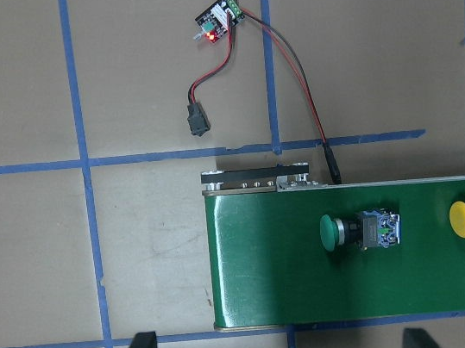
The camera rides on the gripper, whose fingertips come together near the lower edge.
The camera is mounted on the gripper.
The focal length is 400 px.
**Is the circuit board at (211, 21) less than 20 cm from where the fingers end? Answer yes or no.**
no

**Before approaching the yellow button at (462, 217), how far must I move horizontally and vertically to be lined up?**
right: 21.2 cm, up: 0.5 cm

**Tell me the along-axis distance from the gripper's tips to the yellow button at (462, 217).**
about 26.0 cm

